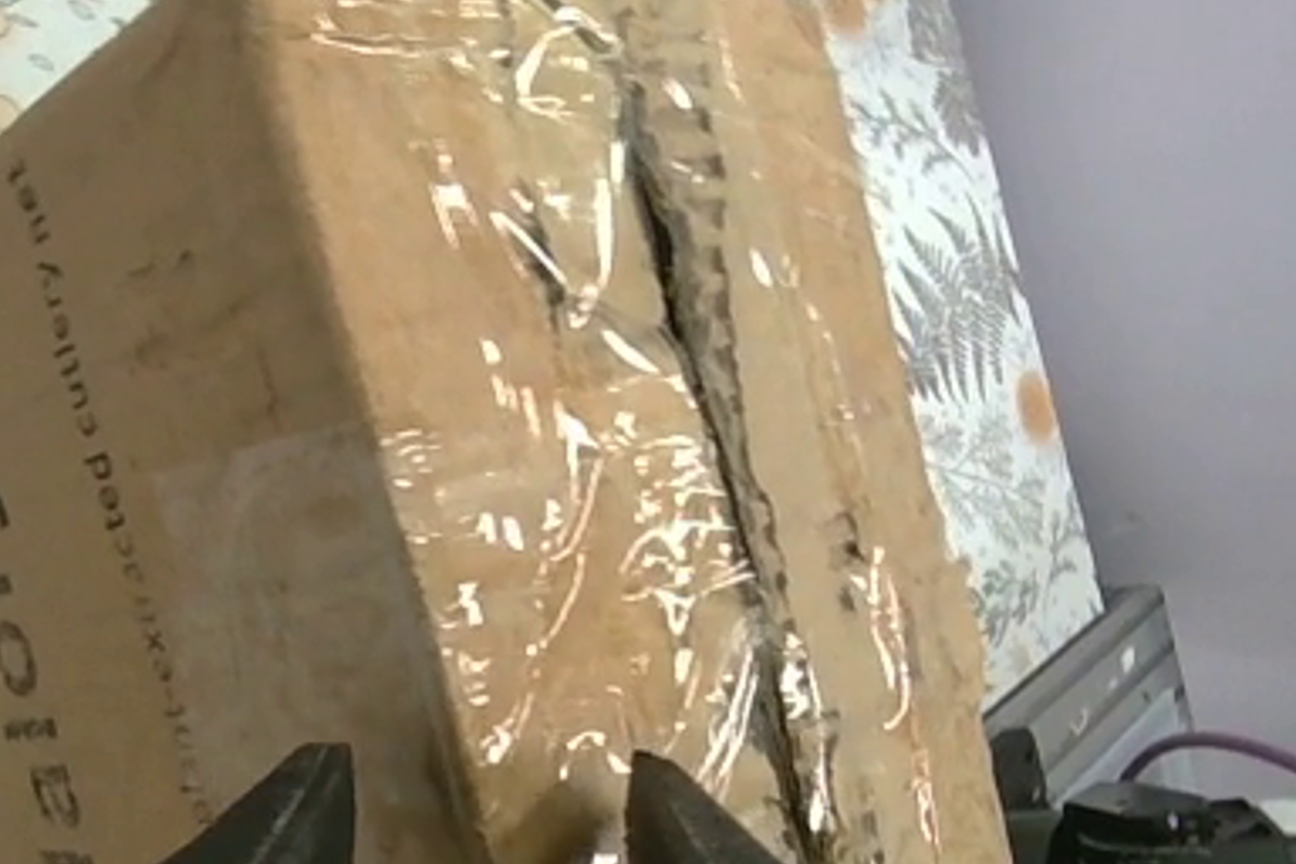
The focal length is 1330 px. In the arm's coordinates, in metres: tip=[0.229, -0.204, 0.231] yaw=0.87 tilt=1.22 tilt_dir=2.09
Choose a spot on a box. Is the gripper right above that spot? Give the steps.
Box: at (386, 372)
Spot straight below the gripper: (487, 779)
Gap right in the image ≈ -0.022 m
Gap up in the image ≈ 0.040 m
Image right, in the arm's axes = (cos(yaw), sin(yaw)) = (cos(0.87), sin(0.87)) = (0.645, 0.764)
Image up, in the arm's axes = (-sin(yaw), cos(yaw)) = (-0.764, 0.645)
Move = gap right × image right + gap up × image up = -0.022 × (0.645, 0.764) + 0.040 × (-0.764, 0.645) = (-0.045, 0.009) m
Target = tip + move = (0.229, -0.204) + (-0.045, 0.009) = (0.184, -0.195) m
Length of the move = √((-0.045)² + 0.009²) = 0.046 m
Lined up (within 0.02 m)? 0.046 ≥ 0.02, so no
